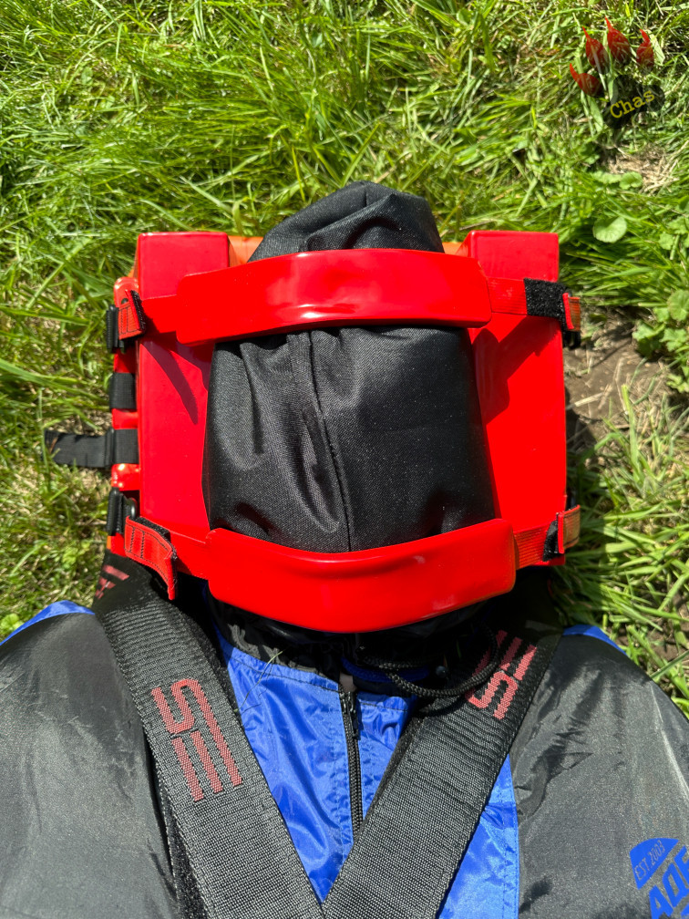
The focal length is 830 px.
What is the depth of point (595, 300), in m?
0.733
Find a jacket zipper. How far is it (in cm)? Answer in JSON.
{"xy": [353, 757], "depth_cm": 54.9}
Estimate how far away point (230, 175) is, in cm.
72.7
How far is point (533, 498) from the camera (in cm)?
56.7
